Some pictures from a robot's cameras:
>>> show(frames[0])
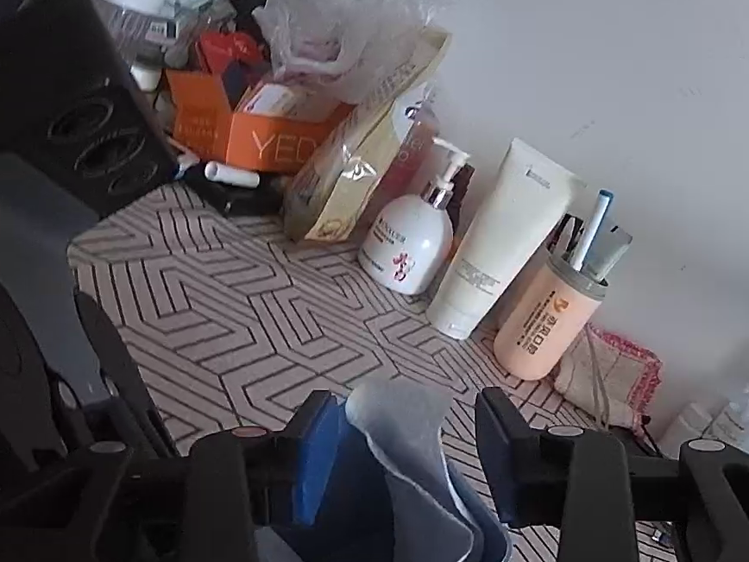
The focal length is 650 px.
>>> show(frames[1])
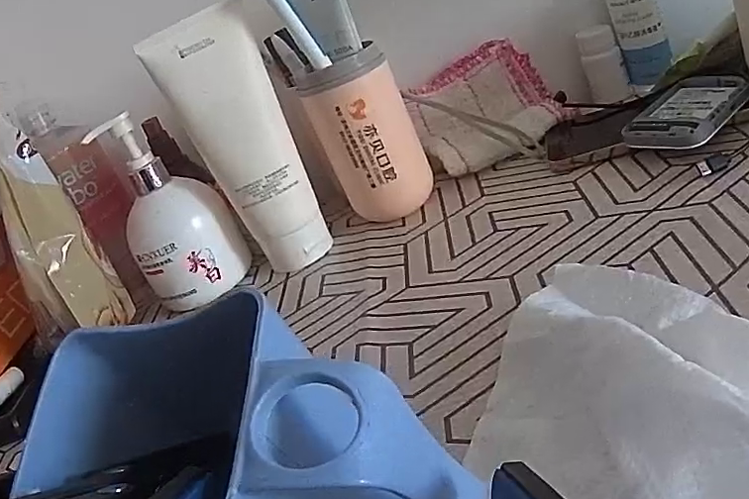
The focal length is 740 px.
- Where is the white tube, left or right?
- left
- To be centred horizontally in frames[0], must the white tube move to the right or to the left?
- left
